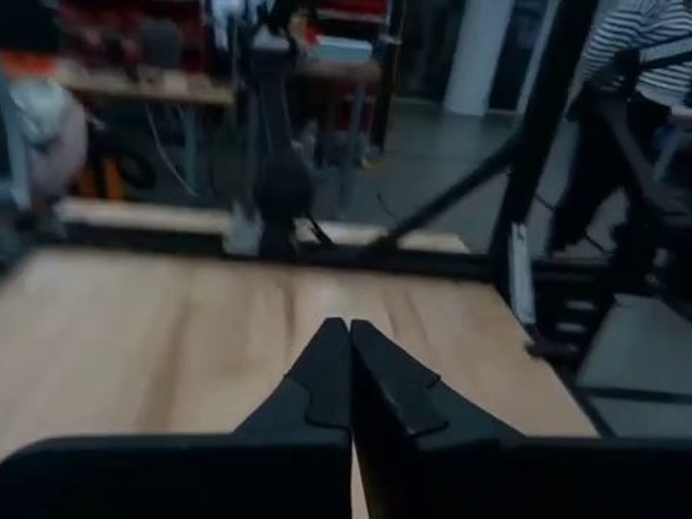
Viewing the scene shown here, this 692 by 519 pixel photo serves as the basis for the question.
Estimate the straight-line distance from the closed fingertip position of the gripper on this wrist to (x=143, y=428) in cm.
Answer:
39.0

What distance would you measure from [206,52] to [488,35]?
127.34 inches

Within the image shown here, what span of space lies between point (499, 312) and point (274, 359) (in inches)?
13.83

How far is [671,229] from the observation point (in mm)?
741

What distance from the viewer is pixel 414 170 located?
4132mm

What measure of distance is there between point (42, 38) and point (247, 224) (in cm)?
333.4

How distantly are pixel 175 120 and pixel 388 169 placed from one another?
181.0 centimetres

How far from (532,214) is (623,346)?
5.663ft

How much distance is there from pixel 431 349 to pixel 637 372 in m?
1.805

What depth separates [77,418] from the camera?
417 mm

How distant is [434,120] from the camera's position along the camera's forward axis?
5.384 metres

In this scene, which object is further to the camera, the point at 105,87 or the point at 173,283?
the point at 105,87

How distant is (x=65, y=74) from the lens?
246.0cm

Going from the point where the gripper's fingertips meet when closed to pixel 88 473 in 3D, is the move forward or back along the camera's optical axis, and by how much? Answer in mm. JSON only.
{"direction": "back", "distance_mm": 77}

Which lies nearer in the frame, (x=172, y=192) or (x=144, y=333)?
(x=144, y=333)

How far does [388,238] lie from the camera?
757 millimetres

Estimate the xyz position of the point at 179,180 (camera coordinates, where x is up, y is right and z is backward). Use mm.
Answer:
(557, -1182, -3244)

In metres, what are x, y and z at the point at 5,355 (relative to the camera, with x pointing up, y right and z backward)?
(-0.102, -0.364, -0.472)

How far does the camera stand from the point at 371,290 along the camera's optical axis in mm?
704

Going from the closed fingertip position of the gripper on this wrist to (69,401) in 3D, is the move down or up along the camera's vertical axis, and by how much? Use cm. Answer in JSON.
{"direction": "down", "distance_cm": 11.8}

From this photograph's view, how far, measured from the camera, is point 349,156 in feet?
12.012

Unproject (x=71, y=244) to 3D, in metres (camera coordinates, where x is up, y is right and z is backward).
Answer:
(0.023, -0.424, -0.693)

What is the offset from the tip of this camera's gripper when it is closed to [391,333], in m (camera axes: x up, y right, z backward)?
(-0.077, 0.055, -0.503)

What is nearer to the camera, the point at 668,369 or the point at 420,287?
the point at 420,287

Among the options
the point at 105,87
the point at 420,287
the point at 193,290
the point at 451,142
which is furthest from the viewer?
the point at 451,142

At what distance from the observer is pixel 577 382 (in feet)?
1.902

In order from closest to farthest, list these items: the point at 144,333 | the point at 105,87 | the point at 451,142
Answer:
the point at 144,333 < the point at 105,87 < the point at 451,142
